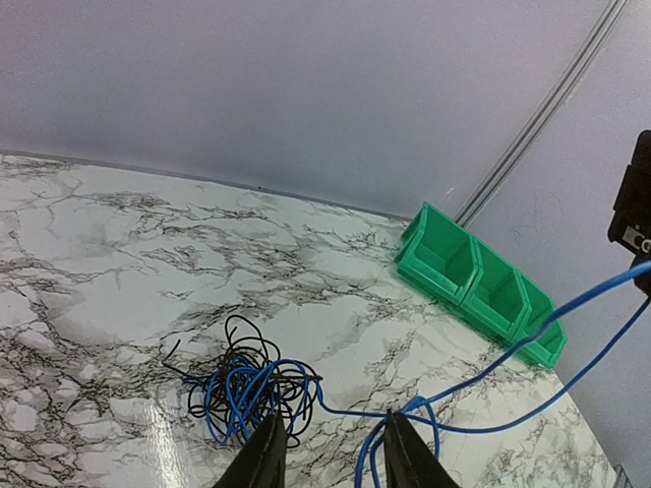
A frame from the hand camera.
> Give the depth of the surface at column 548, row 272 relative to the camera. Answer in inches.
26.4 inches
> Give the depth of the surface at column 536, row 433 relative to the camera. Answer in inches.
16.2 inches
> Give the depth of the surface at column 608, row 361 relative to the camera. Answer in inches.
20.6 inches
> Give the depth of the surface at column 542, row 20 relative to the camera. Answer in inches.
19.4 inches
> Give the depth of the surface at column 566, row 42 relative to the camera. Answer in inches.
21.5 inches
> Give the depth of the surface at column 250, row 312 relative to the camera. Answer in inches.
13.7 inches
